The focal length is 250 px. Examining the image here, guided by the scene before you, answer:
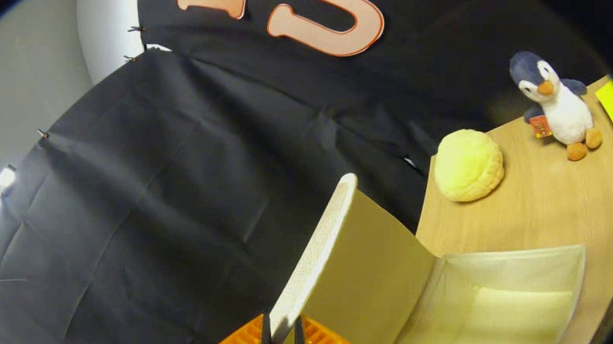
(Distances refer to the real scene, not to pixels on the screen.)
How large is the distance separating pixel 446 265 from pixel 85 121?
1.219m

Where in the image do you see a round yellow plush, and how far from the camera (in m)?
(469, 165), 0.433 m

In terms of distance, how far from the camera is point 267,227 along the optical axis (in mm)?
798

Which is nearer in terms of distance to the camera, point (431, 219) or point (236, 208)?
point (431, 219)

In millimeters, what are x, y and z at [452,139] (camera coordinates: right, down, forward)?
(341, -102, 524)

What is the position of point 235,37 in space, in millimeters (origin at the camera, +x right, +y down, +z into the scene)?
(-241, -599, 806)

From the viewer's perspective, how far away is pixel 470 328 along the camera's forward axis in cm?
24.7

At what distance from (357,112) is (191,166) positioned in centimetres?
64.4

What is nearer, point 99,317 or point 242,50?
point 99,317

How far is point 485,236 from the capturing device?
0.399 meters

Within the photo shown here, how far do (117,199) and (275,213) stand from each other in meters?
0.545

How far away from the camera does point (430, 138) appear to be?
91.9 cm

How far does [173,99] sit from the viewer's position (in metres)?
0.886

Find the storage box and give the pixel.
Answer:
(551, 264)

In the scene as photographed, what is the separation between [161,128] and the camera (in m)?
0.820

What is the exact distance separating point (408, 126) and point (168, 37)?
1107mm

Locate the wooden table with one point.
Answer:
[551,203]

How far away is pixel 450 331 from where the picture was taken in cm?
25.6

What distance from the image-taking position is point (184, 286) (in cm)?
62.7

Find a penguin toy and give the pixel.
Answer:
(559, 106)
